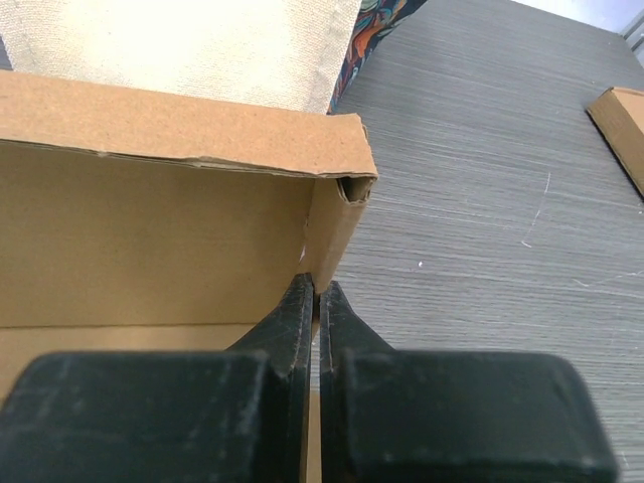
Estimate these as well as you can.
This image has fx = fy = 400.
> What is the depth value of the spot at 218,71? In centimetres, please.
17.1
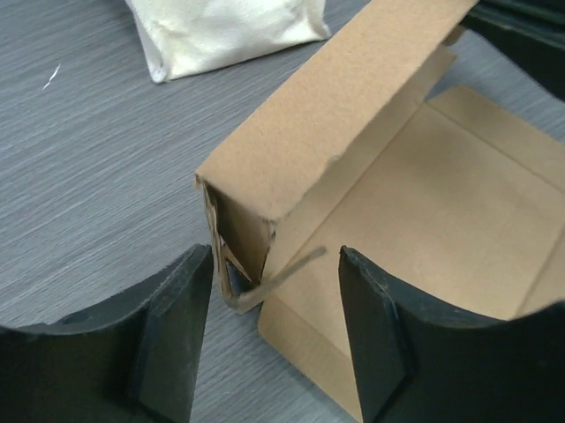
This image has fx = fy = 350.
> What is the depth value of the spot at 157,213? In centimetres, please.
23.1
